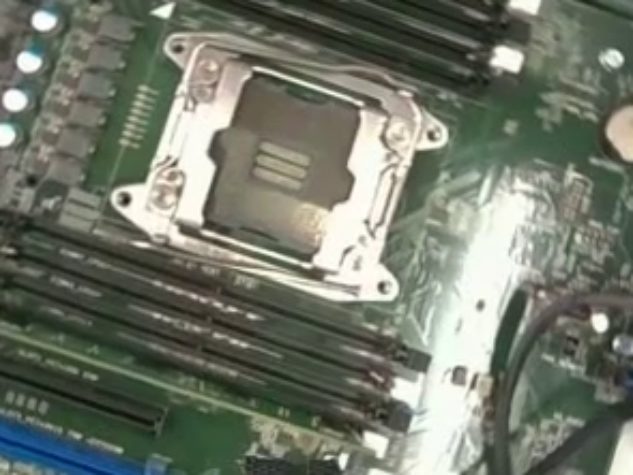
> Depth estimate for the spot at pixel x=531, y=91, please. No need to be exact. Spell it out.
thirty-one centimetres
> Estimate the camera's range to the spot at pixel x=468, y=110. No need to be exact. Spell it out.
thirty centimetres
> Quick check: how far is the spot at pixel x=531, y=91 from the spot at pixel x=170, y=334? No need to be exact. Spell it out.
fifteen centimetres
